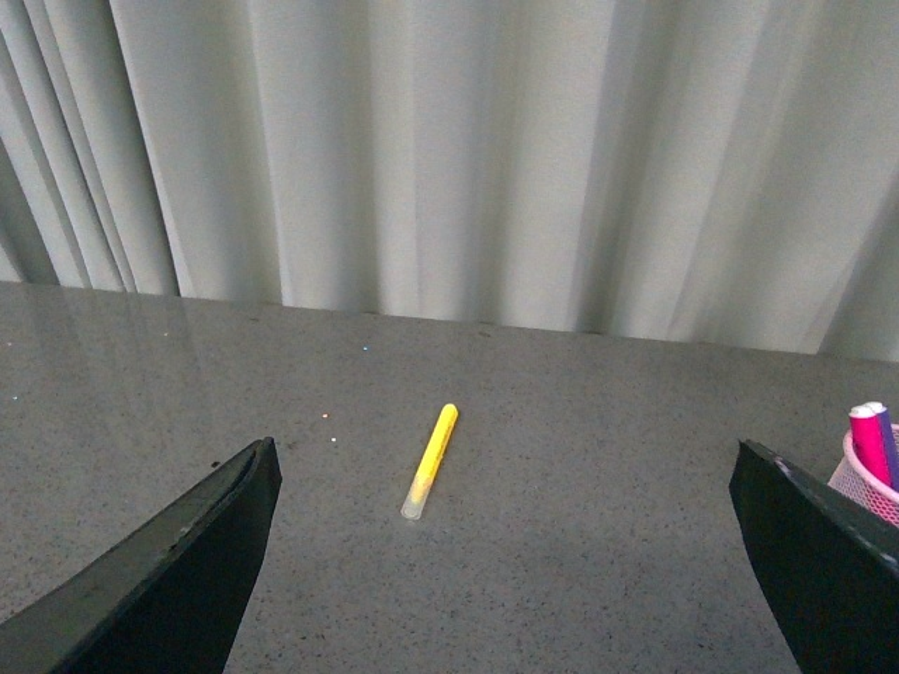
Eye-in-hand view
Which way to the pink pen at (863, 417) from the tool tip, left or right? right
With 0.17 m more along my pointing direction, would I still be short of the pink pen at (863, 417)? yes
